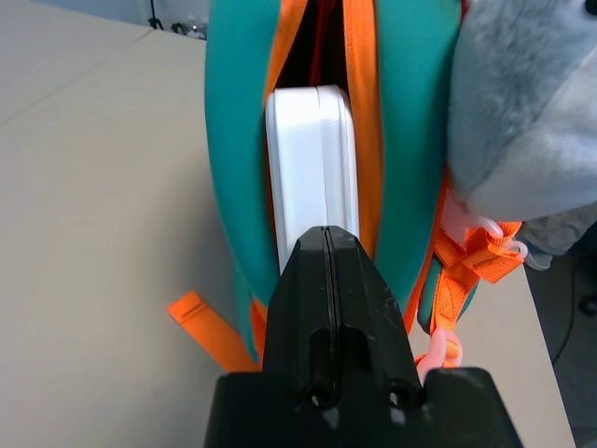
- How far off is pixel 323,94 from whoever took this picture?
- About 11.6 cm.
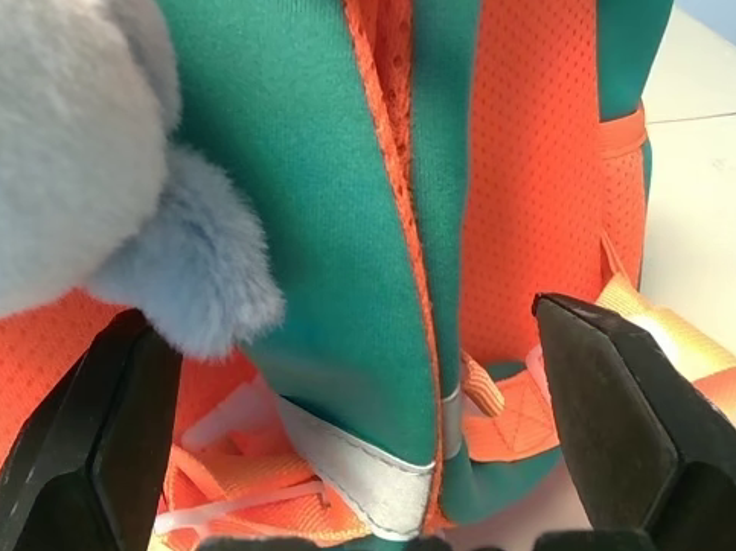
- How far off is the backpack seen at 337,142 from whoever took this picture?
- About 9.2 cm.
